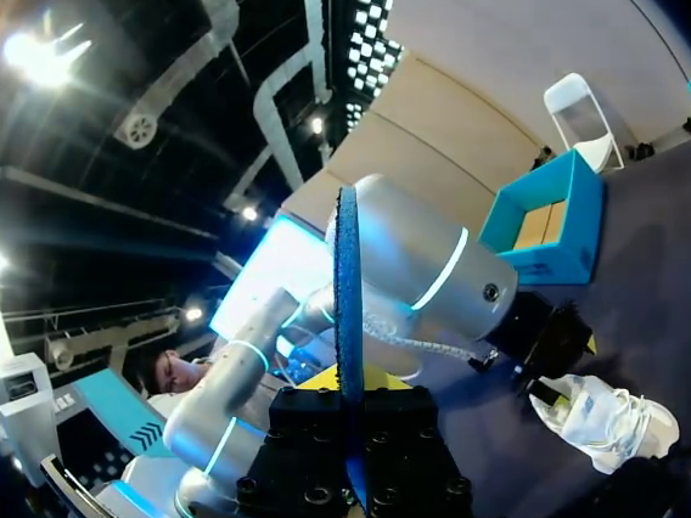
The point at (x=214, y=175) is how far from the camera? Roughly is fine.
approximately 4.7 metres
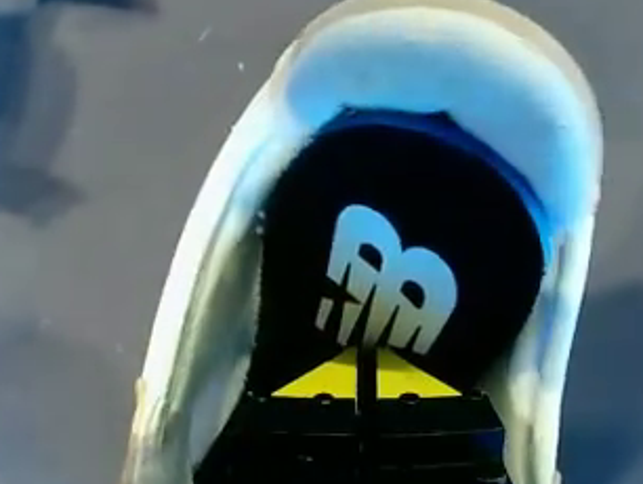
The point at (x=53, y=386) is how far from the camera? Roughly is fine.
approximately 0.2 metres
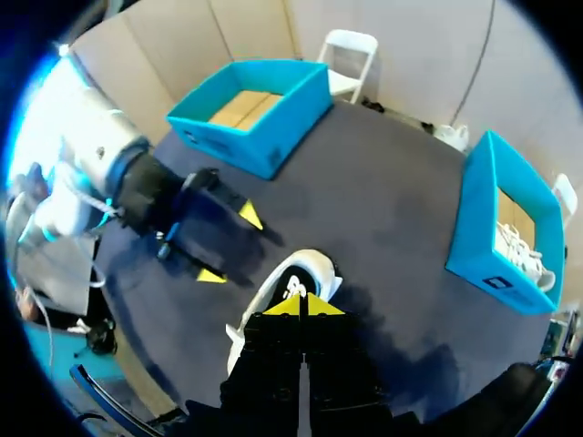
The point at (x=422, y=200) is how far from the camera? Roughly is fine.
approximately 0.3 metres
